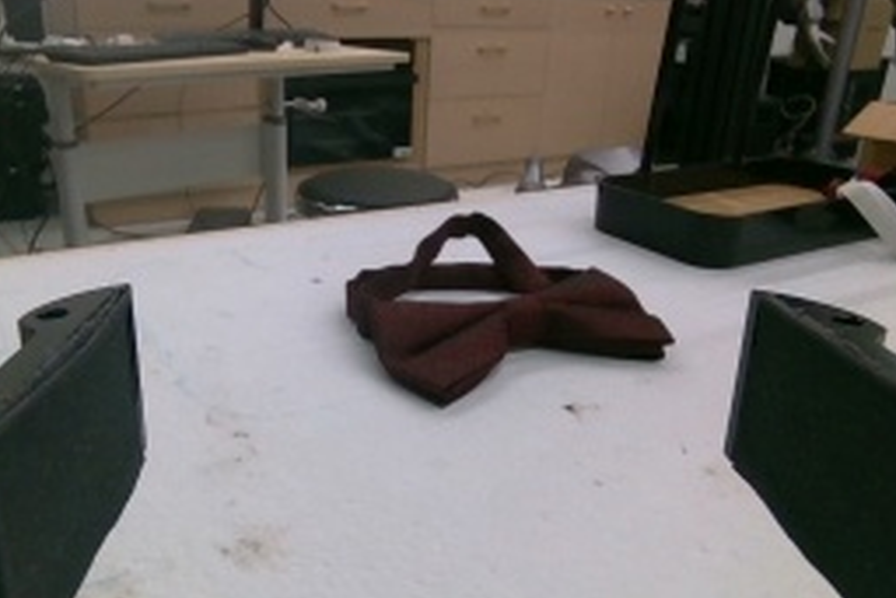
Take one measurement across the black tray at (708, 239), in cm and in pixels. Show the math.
Physical size ~ 14.2 cm
Edges: (596, 227), (847, 204)
Size in the image = sqrt((847 - 596)**2 + (227 - 204)**2) = 252 px
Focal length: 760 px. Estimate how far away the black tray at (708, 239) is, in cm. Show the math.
Depth = focal length * physical size / size in the image = 760 * 14.2 / 252 = 42.8 cm
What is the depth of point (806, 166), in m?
0.542
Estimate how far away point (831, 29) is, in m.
3.266
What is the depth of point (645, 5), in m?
3.249
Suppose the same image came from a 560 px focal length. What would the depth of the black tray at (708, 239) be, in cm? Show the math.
Depth = focal length * physical size / size in the image = 560 * 14.2 / 252 = 31.6 cm
